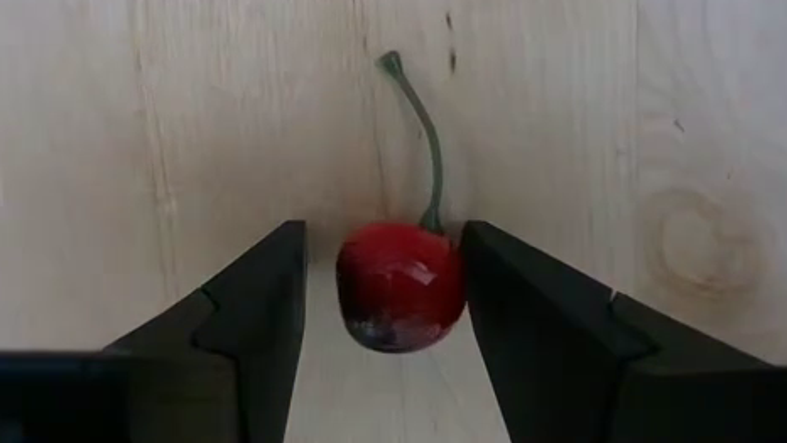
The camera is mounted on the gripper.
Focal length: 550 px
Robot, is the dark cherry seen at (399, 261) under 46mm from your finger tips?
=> yes
